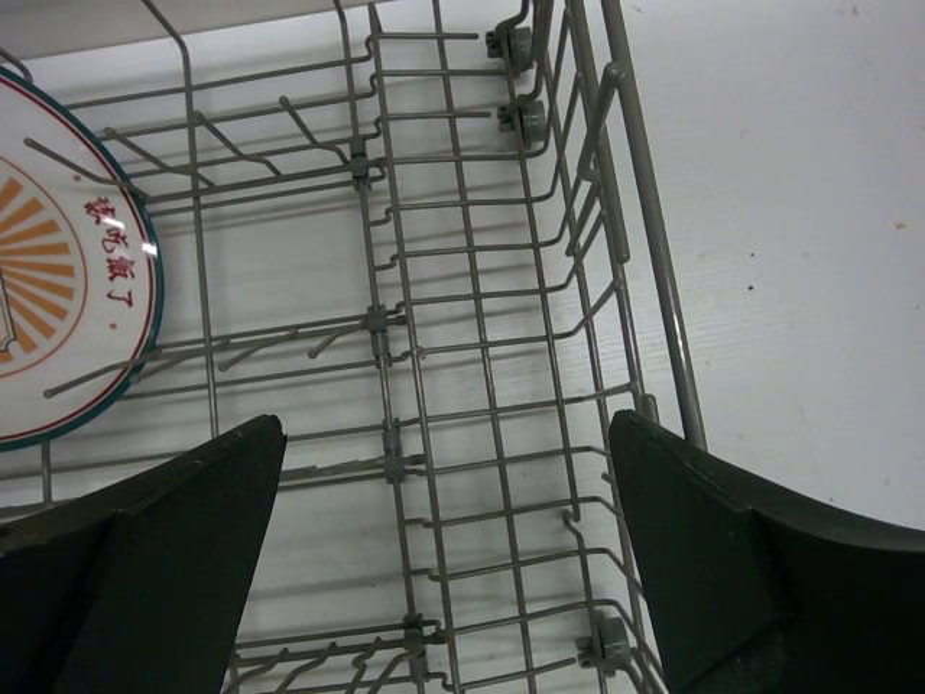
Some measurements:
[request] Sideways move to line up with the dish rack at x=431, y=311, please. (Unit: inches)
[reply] left: 0.6 in
